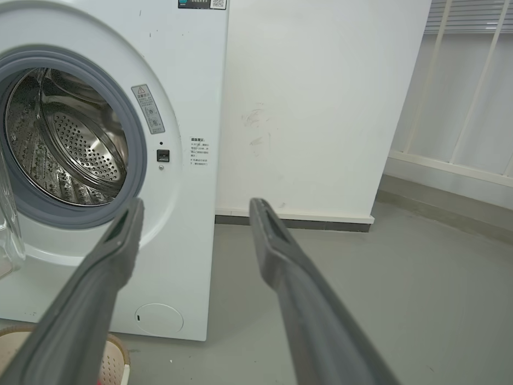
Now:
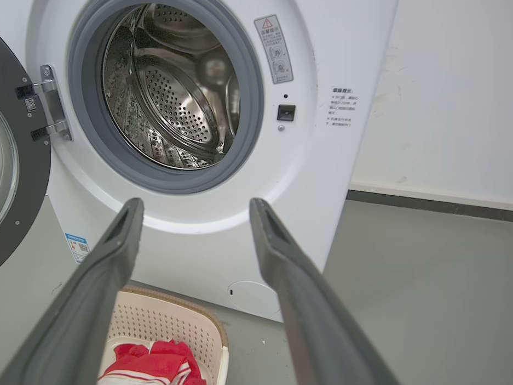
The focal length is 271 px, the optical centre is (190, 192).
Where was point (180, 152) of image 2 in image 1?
[90, 190]
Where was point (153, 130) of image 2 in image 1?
[62, 171]
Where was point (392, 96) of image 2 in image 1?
[266, 140]
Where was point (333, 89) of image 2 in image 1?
[191, 139]
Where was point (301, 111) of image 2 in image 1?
[174, 154]
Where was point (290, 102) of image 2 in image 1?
[165, 147]
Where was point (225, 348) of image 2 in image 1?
[126, 366]
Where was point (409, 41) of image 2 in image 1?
[271, 99]
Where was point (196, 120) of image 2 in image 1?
[106, 161]
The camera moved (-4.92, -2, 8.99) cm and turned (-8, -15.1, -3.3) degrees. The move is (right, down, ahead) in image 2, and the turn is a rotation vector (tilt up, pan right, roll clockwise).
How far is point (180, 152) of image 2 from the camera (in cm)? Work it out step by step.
Same point in image 1: (90, 190)
Lens distortion: small
With the camera's turn undone = (90, 190) rotated by (8, 15.1, 3.3) degrees = (166, 149)
Shift in x = 166 - 180 = -14 px
Pixels from centre = 166 - 190 = -24 px
Depth = (focal length * move right - pixels from centre * move ahead) / shift = (271 * (-4.92) - (-24) * 8.99) / (-14) = (-1333.32 - (-215.76)) / (-14) = -1117.56 / (-14) = 79.8 cm
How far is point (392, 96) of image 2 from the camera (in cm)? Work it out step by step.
Same point in image 1: (266, 140)
Lens distortion: too large to triangulate
Depth by eye ~ 77.9 cm
